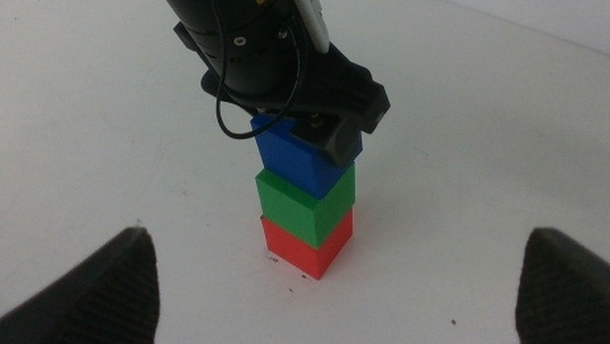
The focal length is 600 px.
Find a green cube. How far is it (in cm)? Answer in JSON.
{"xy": [309, 216], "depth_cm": 39.5}
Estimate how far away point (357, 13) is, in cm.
66.6
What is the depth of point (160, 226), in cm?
50.3
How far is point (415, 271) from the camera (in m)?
0.465
